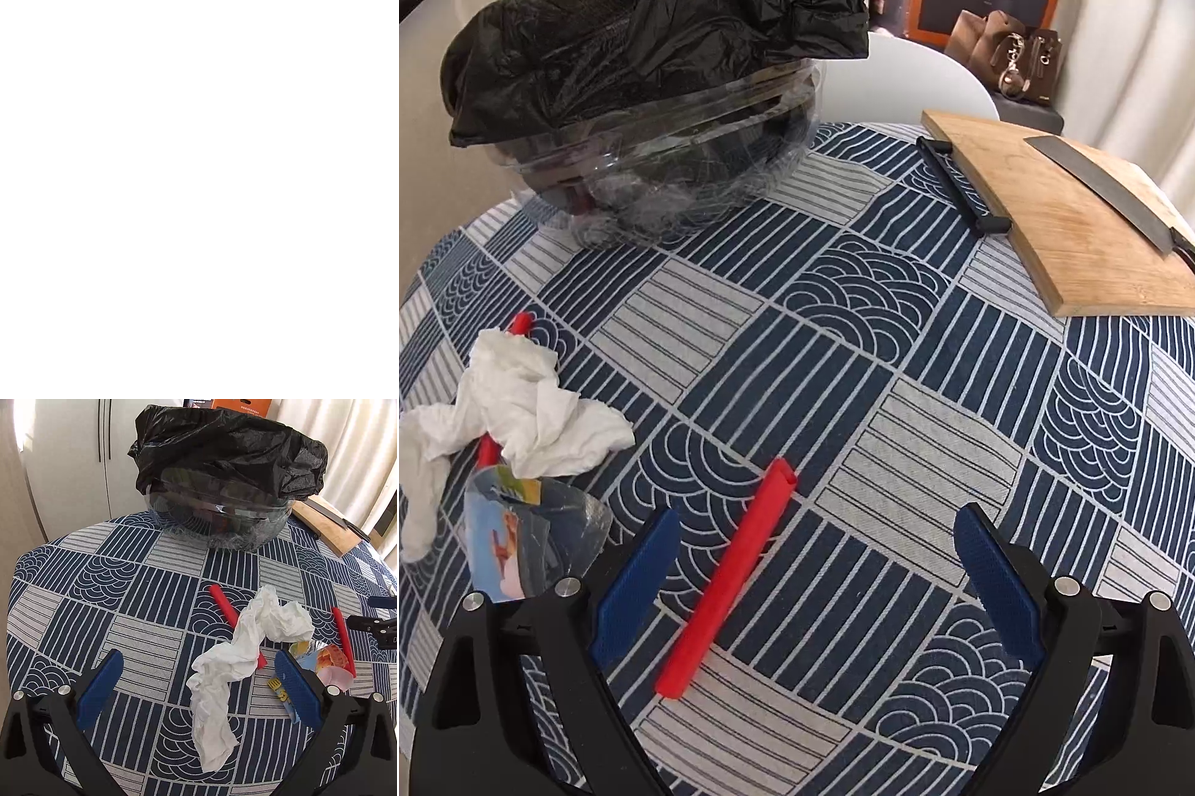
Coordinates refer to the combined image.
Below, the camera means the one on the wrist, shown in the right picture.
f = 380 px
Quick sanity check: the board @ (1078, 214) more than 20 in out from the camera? No
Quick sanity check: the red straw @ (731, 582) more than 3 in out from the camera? Yes
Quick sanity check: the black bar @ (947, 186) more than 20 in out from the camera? No
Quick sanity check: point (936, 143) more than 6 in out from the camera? Yes
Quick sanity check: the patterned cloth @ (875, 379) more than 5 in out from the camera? Yes
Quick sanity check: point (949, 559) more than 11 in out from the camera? No
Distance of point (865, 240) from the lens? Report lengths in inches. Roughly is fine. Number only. 8
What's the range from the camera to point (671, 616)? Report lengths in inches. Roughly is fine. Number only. 5
